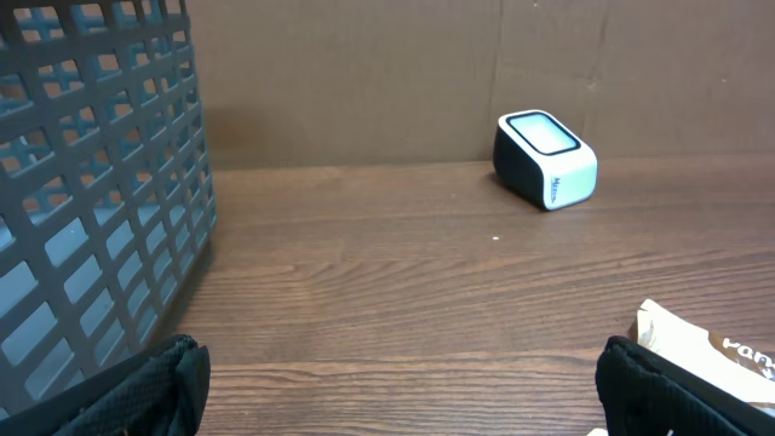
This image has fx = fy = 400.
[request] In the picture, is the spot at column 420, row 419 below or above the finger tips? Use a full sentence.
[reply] The spot at column 420, row 419 appears below the finger tips in the picture.
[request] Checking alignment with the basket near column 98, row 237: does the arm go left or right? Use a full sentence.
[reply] Relative to the end effector, the basket falls on the left.
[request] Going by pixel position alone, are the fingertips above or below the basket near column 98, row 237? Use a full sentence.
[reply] The fingertips appear below the basket near column 98, row 237 in the image.
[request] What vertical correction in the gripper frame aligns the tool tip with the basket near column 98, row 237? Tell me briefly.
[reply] Shift 2.8 cm down.
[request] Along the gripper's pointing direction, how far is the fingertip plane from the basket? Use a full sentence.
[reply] The axial distance from the jaws to the basket is 10.9 cm.
